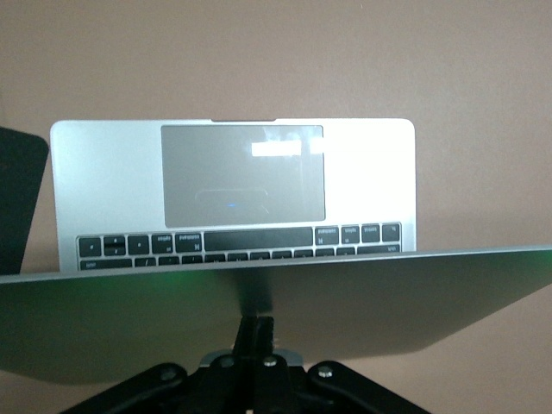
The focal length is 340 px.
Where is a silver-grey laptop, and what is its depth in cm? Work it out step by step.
Pixel: (153, 193)
Edges: (55, 196), (415, 188)
Size in pixels = sqrt((415 - 55)^2 + (196 - 188)^2) = 360 px
Real size: about 30.2 cm
Depth = focal length * real size / size in pixels = 340 * 30.2 / 360 = 28.5 cm
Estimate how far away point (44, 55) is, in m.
0.264
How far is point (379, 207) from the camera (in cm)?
29.7
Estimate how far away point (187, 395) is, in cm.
10.4
